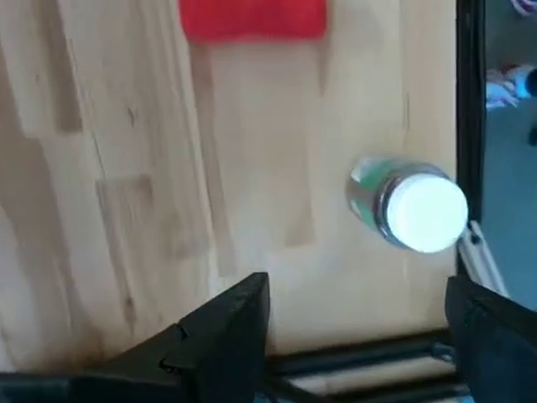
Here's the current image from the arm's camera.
Compared with the jaws, the white-capped bottle located at column 410, row 207 is off to the right.
The remaining forward travel before the fingers are even with the white-capped bottle located at column 410, row 207 is 155 mm.
